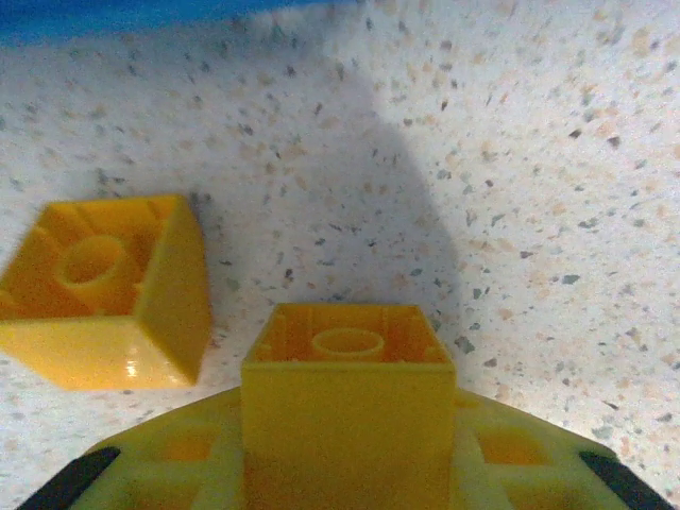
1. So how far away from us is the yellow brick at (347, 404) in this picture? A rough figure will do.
6 centimeters
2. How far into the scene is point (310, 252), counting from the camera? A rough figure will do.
10 centimeters
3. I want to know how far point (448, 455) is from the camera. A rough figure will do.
6 centimeters
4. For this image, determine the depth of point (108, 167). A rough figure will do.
10 centimeters
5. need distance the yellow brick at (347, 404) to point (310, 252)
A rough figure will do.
4 centimeters
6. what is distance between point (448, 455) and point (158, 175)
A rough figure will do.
8 centimeters
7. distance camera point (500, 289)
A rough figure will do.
9 centimeters
